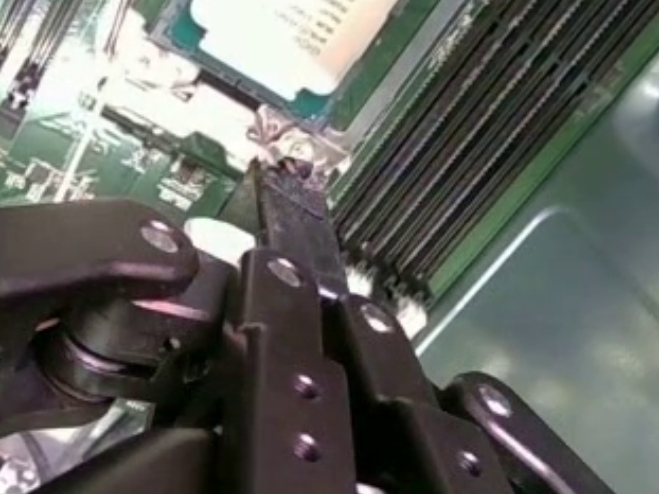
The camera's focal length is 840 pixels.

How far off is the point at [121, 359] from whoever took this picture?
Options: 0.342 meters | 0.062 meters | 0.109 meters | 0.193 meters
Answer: 0.109 meters
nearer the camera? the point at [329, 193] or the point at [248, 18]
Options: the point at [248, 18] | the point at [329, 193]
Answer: the point at [248, 18]
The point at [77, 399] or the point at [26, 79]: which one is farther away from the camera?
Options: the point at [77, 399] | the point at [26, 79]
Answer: the point at [26, 79]
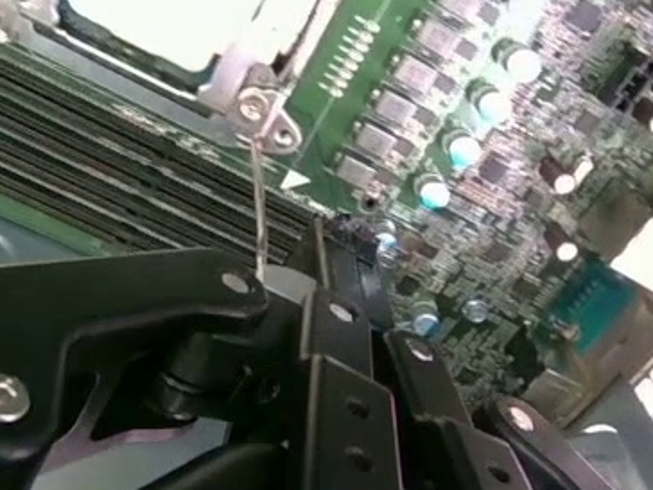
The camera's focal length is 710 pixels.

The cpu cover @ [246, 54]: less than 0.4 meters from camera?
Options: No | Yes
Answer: Yes
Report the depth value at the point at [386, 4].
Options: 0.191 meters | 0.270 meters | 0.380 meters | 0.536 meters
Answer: 0.191 meters
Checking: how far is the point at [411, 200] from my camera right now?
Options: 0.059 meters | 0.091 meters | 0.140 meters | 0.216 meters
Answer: 0.216 meters
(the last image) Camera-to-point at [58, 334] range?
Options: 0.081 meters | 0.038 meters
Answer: 0.081 meters
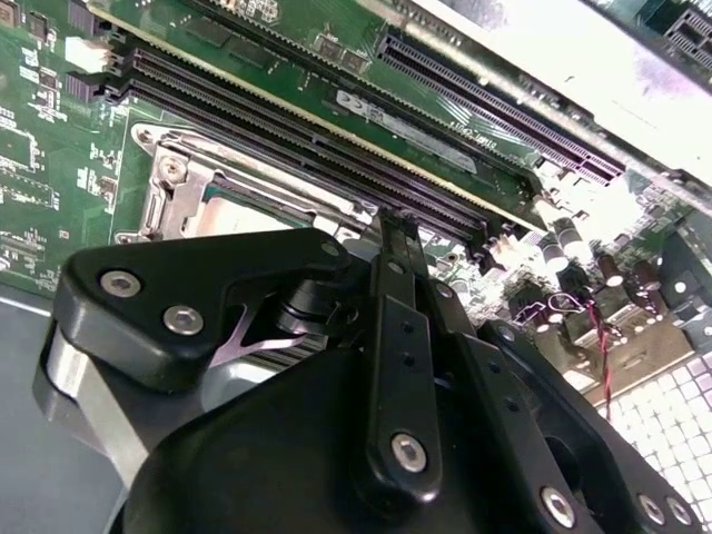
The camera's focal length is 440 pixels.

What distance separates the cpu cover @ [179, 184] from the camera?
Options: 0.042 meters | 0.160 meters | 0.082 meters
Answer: 0.160 meters
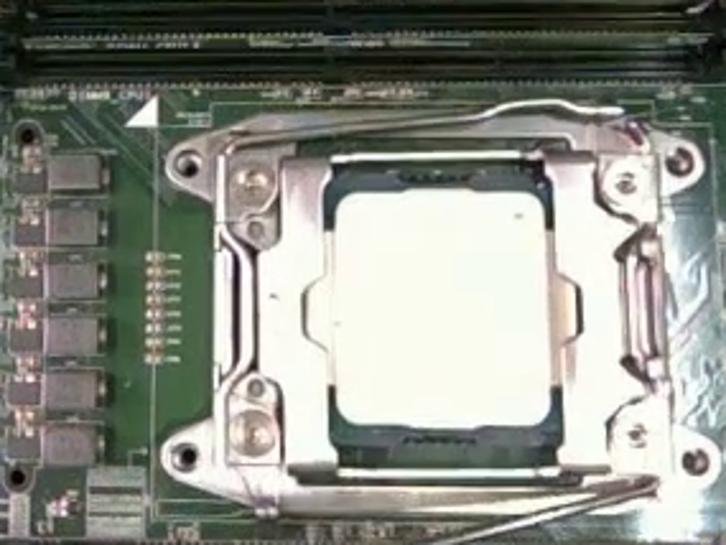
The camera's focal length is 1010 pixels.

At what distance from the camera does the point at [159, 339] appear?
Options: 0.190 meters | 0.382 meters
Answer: 0.190 meters
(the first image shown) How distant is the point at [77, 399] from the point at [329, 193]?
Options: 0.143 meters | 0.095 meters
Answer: 0.143 meters
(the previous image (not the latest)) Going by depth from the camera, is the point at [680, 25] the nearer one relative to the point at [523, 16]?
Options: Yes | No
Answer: No
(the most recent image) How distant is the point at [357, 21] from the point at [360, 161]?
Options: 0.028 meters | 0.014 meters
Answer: 0.028 meters
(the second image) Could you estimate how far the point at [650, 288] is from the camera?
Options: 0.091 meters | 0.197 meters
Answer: 0.197 meters
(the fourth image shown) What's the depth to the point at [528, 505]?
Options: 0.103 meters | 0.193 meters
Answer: 0.193 meters
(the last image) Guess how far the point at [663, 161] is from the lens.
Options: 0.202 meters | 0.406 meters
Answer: 0.202 meters
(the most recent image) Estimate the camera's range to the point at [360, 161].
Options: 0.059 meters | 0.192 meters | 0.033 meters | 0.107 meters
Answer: 0.192 meters
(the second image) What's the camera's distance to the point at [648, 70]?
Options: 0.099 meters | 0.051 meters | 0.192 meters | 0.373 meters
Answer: 0.192 meters
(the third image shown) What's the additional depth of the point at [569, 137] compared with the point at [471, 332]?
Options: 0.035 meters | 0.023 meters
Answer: 0.023 meters
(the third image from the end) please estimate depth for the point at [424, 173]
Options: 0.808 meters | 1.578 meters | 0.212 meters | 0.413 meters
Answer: 0.212 meters
